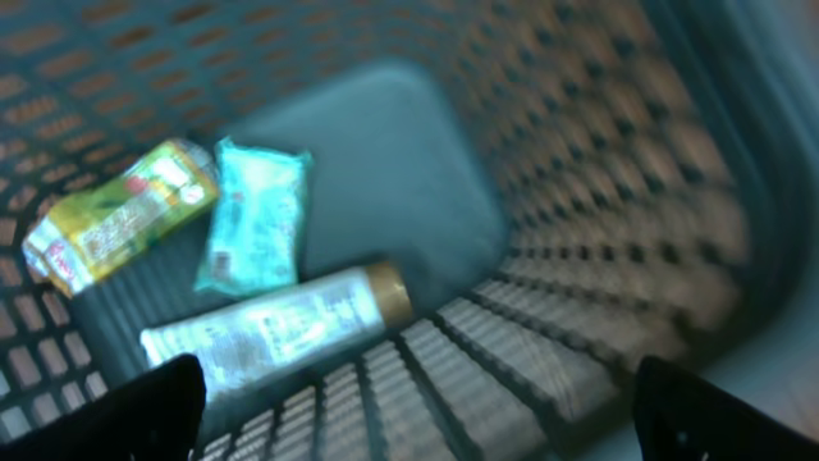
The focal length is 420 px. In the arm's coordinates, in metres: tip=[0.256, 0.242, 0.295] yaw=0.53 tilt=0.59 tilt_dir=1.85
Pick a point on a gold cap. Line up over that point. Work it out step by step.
Gold cap: pixel (388, 287)
Spot straight below the gripper: (361, 307)
Error right in the picture ≈ 0.021 m
Error up in the picture ≈ 0.016 m
Picture right, in the arm's axes = (cos(yaw), sin(yaw)) = (cos(0.53), sin(0.53)) = (0.863, 0.506)
Picture up, in the arm's axes = (-sin(yaw), cos(yaw)) = (-0.506, 0.863)
Move = error right × picture right + error up × picture up = 0.021 × (0.863, 0.506) + 0.016 × (-0.506, 0.863) = (0.010, 0.024) m
Target = tip + move = (0.256, 0.242) + (0.010, 0.024) = (0.266, 0.266) m
Length of the move = √(0.010² + 0.024²) = 0.026 m
Lined up before moving (within 0.02 m)? 0.026 ≥ 0.02, so no
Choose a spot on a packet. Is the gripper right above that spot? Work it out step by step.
Packet: pixel (100, 226)
Spot straight below the gripper: (361, 307)
Error right in the picture ≈ -0.196 m
Error up in the picture ≈ 0.061 m
Picture right, in the arm's axes = (cos(yaw), sin(yaw)) = (cos(0.53), sin(0.53)) = (0.863, 0.506)
Picture up, in the arm's axes = (-sin(yaw), cos(yaw)) = (-0.506, 0.863)
Move = error right × picture right + error up × picture up = -0.196 × (0.863, 0.506) + 0.061 × (-0.506, 0.863) = (-0.200, -0.047) m
Target = tip + move = (0.256, 0.242) + (-0.200, -0.047) = (0.056, 0.195) m
Length of the move = √((-0.200)² + (-0.047)²) = 0.205 m
Lined up (within 0.02 m)? 0.205 ≥ 0.02, so no
